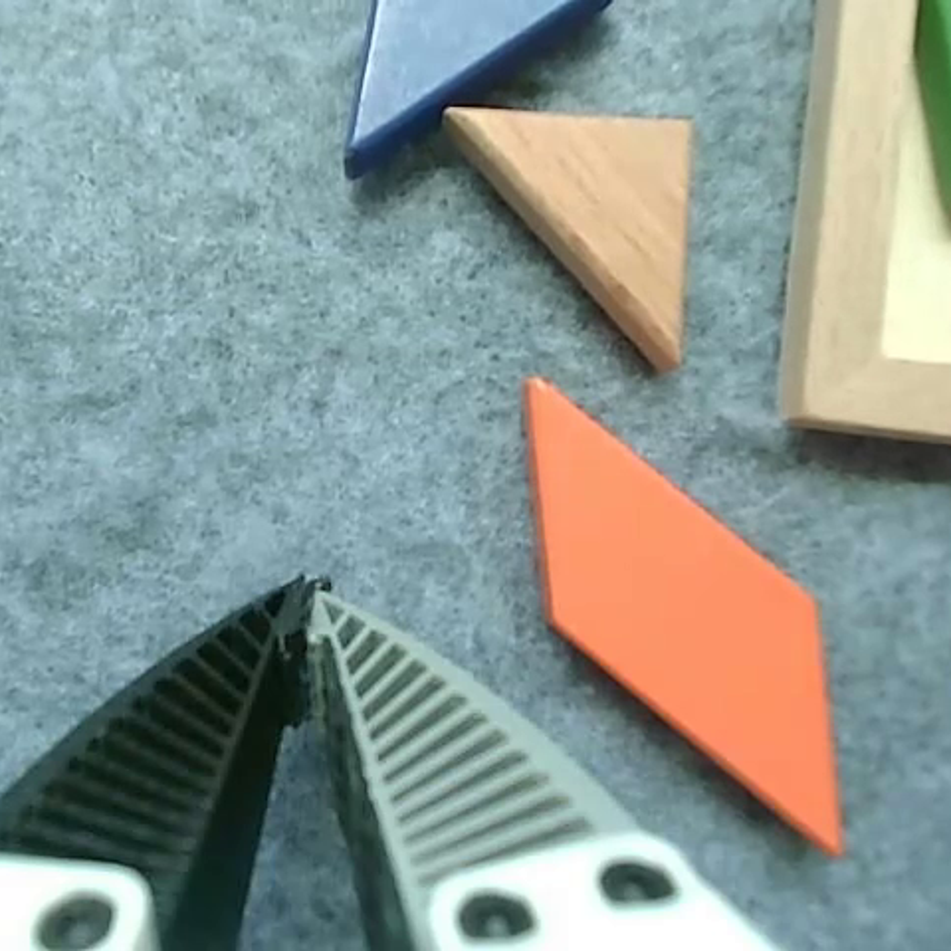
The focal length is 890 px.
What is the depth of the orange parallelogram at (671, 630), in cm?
11.8
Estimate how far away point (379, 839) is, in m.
0.084
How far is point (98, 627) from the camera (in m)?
0.133
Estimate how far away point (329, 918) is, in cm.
12.8
